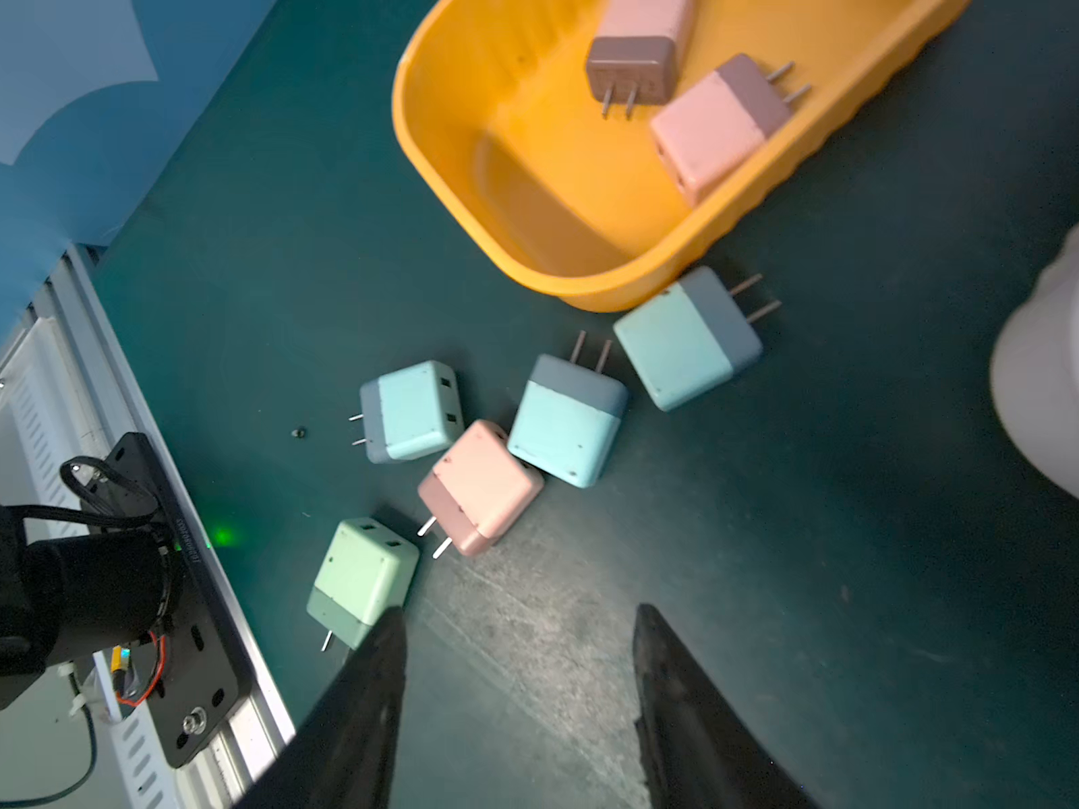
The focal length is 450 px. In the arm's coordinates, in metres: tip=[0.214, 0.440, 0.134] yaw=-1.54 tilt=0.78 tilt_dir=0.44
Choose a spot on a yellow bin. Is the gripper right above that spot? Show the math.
Yellow bin: at (551, 181)
Where the gripper would land: (617, 572)
Offset right in the image ≈ -0.024 m
Offset up in the image ≈ 0.185 m
Image right, in the arm's axes = (cos(yaw), sin(yaw)) = (cos(-1.54), sin(-1.54)) = (0.031, -1.000)
Image up, in the arm's axes = (-sin(yaw), cos(yaw)) = (1.000, 0.031)
Move = offset right × image right + offset up × image up = -0.024 × (0.031, -1.000) + 0.185 × (1.000, 0.031) = (0.184, 0.030) m
Goal = tip + move = (0.214, 0.440) + (0.184, 0.030) = (0.398, 0.470) m
Distance to move = √(0.184² + 0.030²) = 0.186 m
Lined up (within 0.02 m)? 0.186 ≥ 0.02, so no
